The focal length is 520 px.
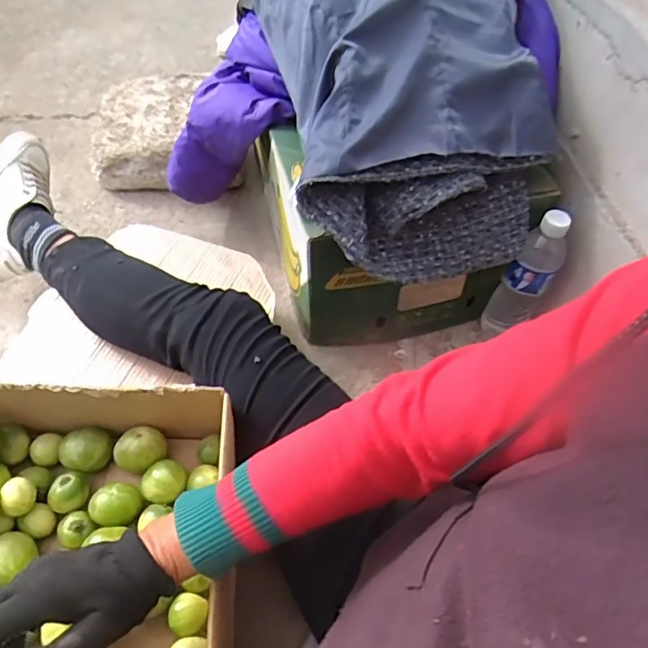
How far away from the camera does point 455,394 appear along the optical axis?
333mm

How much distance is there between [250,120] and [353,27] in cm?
23.0

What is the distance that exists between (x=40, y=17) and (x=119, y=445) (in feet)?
4.469

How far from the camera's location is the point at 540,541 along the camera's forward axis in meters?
0.220

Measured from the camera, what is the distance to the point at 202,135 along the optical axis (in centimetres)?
78.1

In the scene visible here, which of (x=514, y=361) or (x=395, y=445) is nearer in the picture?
(x=514, y=361)

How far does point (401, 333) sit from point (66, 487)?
486 mm

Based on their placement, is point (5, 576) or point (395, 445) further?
point (5, 576)

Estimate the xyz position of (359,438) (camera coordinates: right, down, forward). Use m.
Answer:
(0.025, 0.081, 0.366)

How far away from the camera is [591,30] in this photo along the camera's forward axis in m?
0.615

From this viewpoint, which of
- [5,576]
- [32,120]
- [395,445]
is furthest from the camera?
[32,120]

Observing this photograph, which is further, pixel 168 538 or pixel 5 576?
pixel 5 576

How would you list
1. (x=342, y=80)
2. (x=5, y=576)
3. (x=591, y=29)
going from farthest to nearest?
1. (x=591, y=29)
2. (x=342, y=80)
3. (x=5, y=576)

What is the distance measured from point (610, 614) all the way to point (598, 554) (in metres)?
0.021

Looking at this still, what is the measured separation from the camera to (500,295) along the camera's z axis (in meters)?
0.730

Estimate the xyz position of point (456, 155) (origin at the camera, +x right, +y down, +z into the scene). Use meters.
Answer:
(0.145, -0.184, 0.567)

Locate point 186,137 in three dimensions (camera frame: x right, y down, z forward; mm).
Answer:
(-208, -283, 787)

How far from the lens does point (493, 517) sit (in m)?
0.258

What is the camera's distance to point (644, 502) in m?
0.192

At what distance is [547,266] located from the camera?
0.665 m

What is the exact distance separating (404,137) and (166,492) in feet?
1.435

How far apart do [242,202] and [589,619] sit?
890 millimetres

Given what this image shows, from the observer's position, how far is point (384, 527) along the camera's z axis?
16.93 inches
